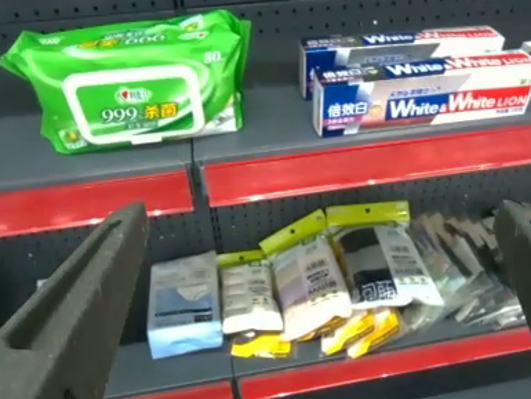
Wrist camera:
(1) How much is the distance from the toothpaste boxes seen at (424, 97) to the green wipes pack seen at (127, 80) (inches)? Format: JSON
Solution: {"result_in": 10.6}
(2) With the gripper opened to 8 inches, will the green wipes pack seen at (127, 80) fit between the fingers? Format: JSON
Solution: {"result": true}
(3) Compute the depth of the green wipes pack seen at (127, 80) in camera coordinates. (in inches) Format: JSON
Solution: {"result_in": 15.2}
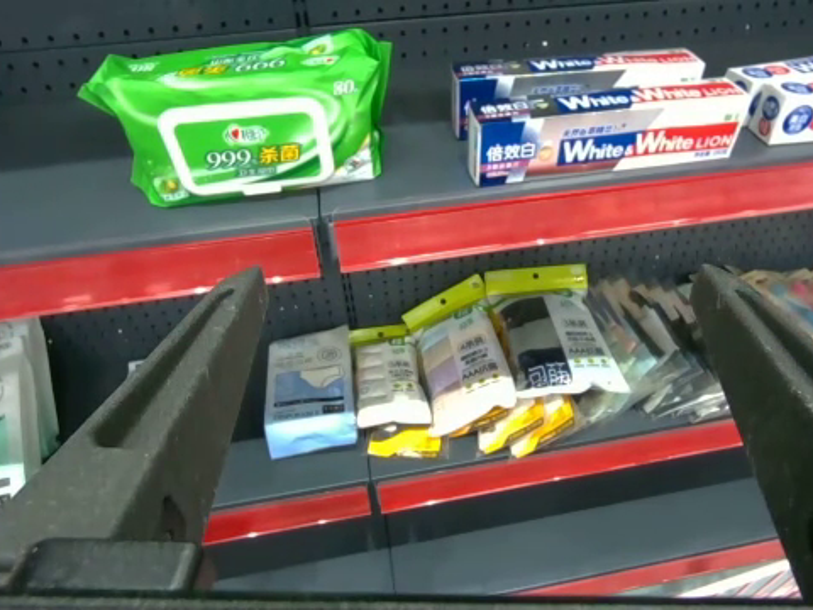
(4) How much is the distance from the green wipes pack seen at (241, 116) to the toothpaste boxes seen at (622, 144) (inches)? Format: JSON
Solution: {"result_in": 11.1}
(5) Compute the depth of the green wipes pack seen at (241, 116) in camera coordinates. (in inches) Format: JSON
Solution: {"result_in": 15.1}
